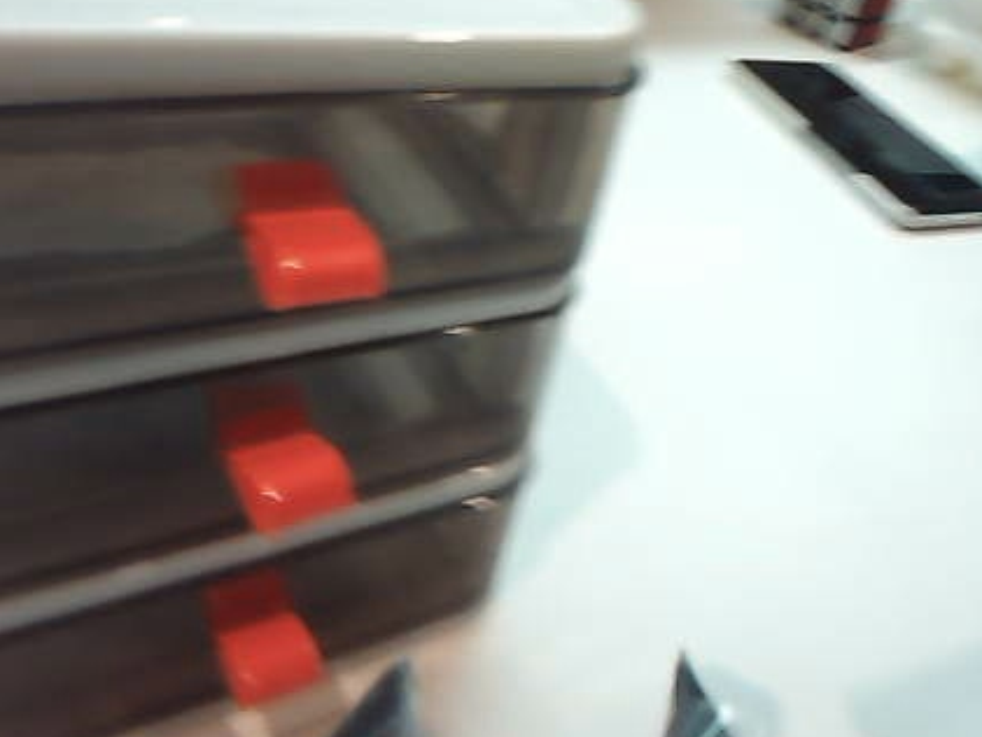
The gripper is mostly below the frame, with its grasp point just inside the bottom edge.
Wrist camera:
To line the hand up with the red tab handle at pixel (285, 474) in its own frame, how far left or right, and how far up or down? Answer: 5.5 centimeters to the left / 3.9 centimeters down
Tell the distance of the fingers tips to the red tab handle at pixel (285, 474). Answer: ~10.4 centimeters
